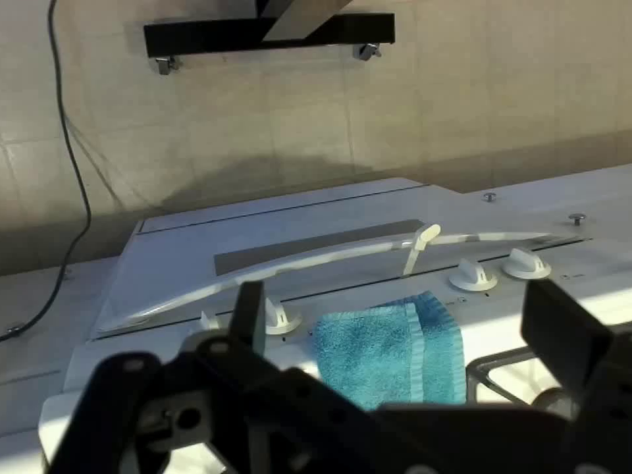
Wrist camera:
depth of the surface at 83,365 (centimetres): 53.8
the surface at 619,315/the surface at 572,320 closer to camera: surface at 572,320
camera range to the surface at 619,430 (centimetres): 7.9
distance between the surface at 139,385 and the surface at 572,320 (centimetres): 10.9
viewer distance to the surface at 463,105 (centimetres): 147.0
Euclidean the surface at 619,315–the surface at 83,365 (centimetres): 63.1
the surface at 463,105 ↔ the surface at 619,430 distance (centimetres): 150.8
